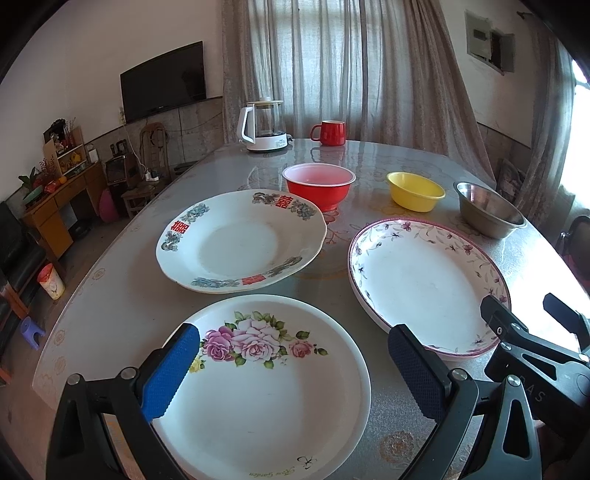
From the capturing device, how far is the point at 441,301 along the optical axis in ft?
0.65

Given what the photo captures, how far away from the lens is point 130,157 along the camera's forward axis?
5.742ft

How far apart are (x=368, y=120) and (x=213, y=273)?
1871 millimetres

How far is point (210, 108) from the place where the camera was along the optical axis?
1592 millimetres

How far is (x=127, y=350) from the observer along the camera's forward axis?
0.16 meters

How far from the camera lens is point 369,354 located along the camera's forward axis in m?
0.17

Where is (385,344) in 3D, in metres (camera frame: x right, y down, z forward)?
(0.079, 0.074, 0.173)

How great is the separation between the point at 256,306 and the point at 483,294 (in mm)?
253

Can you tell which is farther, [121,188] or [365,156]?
[121,188]

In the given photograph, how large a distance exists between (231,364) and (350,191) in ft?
1.18

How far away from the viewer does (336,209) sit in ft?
1.15

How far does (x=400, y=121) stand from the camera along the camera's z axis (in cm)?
142.2

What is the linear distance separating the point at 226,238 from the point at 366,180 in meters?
0.33

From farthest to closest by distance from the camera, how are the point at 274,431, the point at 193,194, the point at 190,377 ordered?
1. the point at 193,194
2. the point at 190,377
3. the point at 274,431

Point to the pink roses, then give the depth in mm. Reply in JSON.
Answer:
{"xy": [255, 341], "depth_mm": 172}

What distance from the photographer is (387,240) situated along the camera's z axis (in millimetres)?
269

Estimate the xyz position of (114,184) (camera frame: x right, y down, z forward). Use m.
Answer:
(-1.962, -0.805, 1.818)

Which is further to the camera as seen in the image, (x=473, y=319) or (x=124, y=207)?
(x=124, y=207)
